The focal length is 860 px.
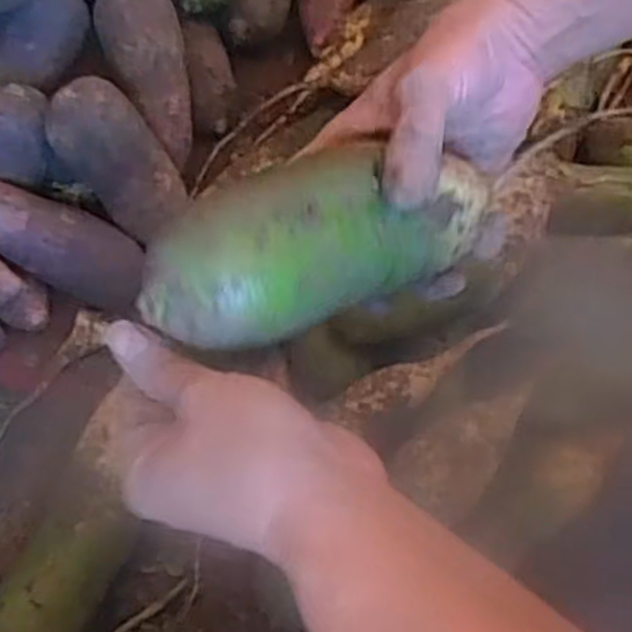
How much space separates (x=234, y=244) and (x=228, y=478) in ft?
0.26

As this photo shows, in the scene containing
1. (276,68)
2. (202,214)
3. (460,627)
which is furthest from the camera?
(276,68)

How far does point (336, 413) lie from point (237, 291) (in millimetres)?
361

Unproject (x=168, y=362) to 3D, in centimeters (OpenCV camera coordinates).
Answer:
(-5.4, 1.7, 31.5)

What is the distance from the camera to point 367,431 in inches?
24.23

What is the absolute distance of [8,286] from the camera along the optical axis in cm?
68.1

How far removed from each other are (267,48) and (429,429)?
43.3 cm

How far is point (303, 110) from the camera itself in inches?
30.57

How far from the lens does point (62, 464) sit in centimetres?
70.5

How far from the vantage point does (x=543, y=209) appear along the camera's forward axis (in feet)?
2.09

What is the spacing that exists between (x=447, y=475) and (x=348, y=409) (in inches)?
3.71

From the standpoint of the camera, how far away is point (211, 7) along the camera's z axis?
30.62 inches

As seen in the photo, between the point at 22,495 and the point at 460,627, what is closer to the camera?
the point at 460,627

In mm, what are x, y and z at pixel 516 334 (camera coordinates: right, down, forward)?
(147, 15, 632)

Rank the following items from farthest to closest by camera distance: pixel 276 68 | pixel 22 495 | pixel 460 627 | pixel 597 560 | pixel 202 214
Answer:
pixel 276 68, pixel 22 495, pixel 597 560, pixel 202 214, pixel 460 627

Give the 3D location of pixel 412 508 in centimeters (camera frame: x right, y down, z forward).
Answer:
(3.1, 6.1, 26.9)

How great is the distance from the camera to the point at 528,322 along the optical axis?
63.3 cm

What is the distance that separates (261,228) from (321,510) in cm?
10.2

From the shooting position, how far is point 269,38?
844 mm

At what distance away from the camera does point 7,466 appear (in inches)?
27.54

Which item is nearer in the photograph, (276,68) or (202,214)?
(202,214)

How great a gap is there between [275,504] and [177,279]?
0.278 feet

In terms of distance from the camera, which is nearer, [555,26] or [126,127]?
[555,26]
